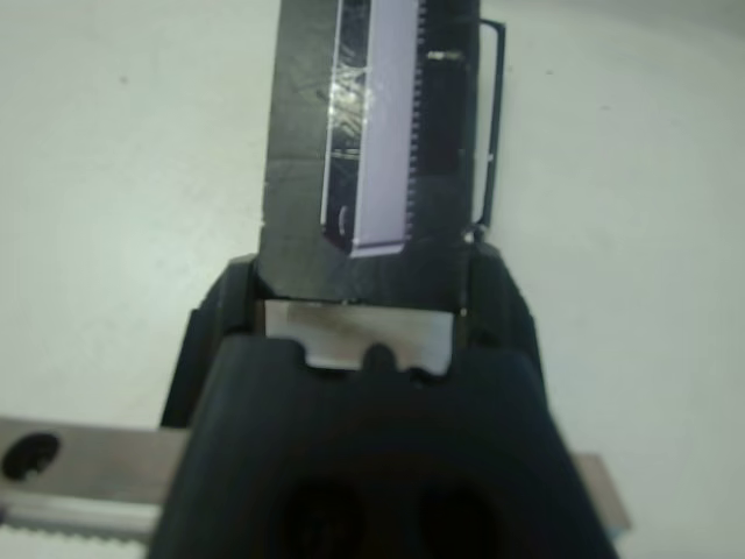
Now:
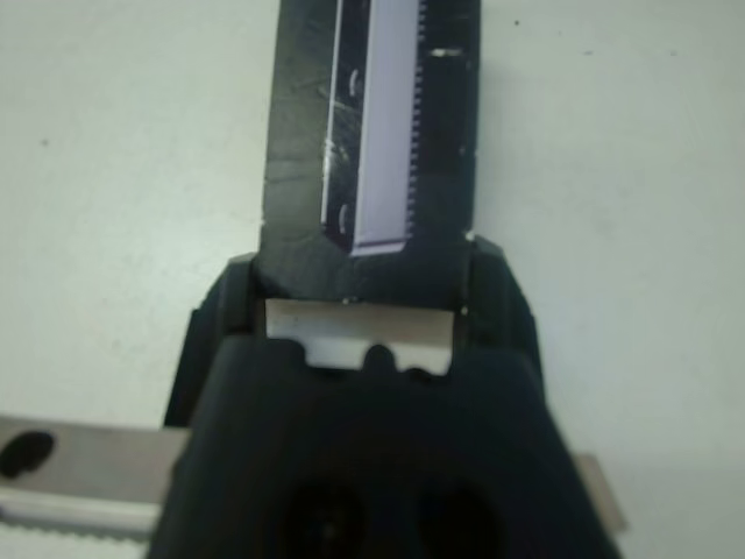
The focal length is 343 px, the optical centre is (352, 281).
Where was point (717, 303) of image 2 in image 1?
[678, 330]
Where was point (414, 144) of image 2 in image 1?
moved
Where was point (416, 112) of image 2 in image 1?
moved
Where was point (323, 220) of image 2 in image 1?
moved
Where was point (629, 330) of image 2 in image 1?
[605, 341]
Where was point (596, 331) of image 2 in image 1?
[578, 338]
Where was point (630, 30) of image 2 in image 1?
[620, 110]
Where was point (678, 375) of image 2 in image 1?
[644, 385]
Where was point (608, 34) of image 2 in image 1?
[602, 110]
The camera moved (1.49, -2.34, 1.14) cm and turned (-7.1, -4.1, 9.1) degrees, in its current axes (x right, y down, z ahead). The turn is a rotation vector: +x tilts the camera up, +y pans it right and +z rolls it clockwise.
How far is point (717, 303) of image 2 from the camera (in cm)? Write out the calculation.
In image 1: (678, 330)
Lens distortion: too large to triangulate
Depth by eye ≈ 10.3 cm
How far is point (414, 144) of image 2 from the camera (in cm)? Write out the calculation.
In image 1: it moved, so can't triangulate
Depth by eye ≈ 9.2 cm
